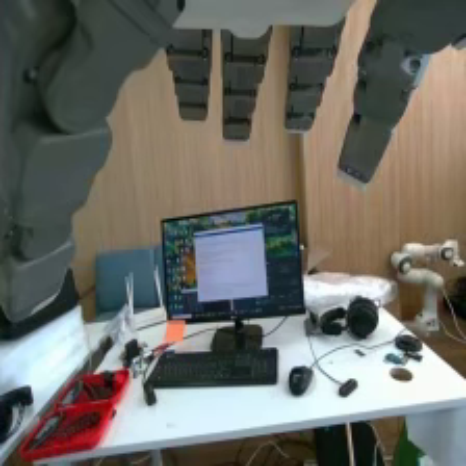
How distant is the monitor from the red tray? 61.7cm
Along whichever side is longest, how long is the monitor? 53.1cm
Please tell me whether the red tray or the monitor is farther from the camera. the monitor
